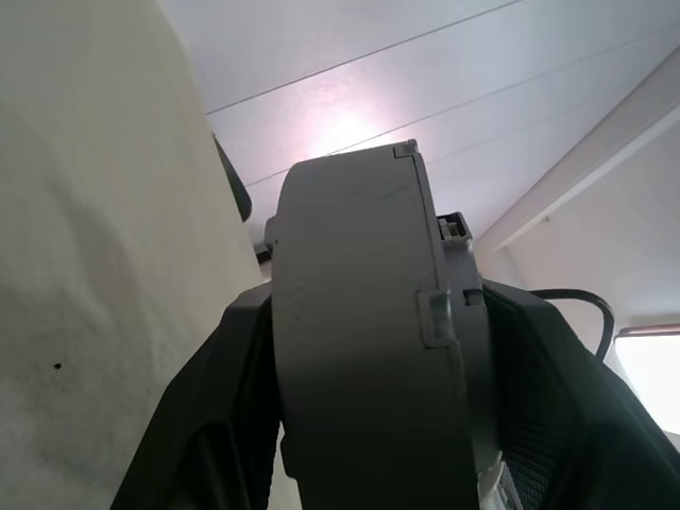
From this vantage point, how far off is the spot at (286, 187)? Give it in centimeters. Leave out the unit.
9.0
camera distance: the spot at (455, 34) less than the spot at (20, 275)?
no
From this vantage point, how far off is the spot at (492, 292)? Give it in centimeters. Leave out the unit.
8.5
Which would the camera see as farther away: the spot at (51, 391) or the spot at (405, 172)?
spot at (51, 391)
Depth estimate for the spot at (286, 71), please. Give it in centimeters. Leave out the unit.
81.2
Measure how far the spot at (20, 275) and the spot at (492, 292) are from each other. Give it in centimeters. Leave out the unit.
15.8
